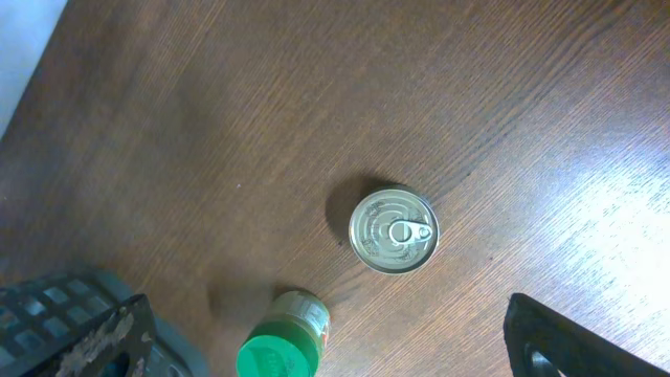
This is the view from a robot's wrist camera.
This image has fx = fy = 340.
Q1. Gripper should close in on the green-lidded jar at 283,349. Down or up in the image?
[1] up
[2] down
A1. [2]

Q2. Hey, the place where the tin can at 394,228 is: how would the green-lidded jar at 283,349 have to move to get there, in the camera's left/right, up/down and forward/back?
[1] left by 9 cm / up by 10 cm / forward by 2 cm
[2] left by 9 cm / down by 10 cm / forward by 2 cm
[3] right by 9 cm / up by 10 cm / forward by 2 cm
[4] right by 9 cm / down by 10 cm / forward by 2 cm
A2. [3]

